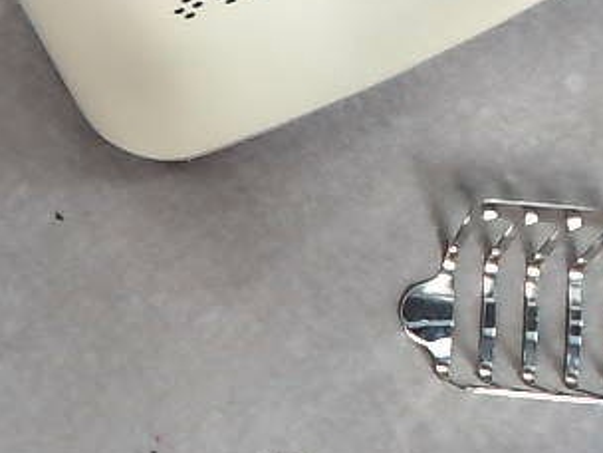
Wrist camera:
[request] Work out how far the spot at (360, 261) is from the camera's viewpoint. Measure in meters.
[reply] 0.410
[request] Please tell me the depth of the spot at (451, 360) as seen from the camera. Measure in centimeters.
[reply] 40.0
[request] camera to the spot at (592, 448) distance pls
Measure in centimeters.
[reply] 39.3
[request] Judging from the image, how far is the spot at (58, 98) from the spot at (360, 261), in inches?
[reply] 6.3
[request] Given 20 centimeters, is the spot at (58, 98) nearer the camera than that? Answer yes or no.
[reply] no
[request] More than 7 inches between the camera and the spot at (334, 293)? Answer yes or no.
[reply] yes
